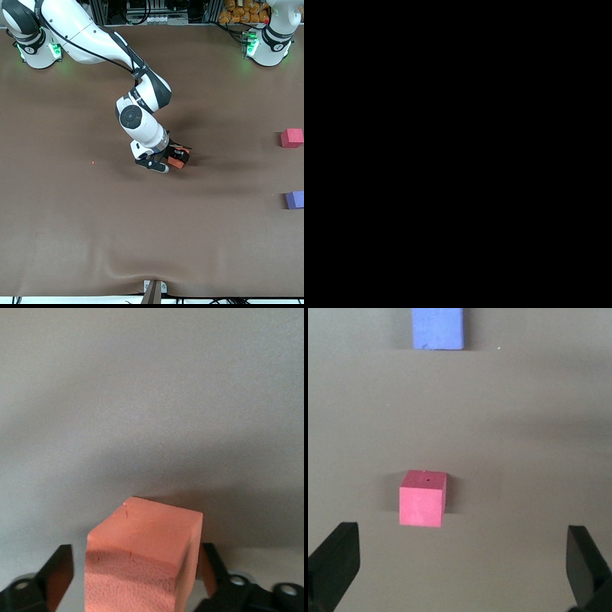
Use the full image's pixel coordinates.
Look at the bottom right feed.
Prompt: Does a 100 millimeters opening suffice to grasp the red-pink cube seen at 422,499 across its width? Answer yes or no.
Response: Yes

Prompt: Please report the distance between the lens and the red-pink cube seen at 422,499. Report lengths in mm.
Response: The range from the camera to the red-pink cube seen at 422,499 is 499 millimeters.

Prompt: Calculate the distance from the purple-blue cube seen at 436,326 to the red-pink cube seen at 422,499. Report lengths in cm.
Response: The distance separating the purple-blue cube seen at 436,326 and the red-pink cube seen at 422,499 is roughly 23.9 centimeters.

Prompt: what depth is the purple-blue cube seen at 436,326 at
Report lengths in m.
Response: The distance between the lens and the purple-blue cube seen at 436,326 is 0.443 meters.

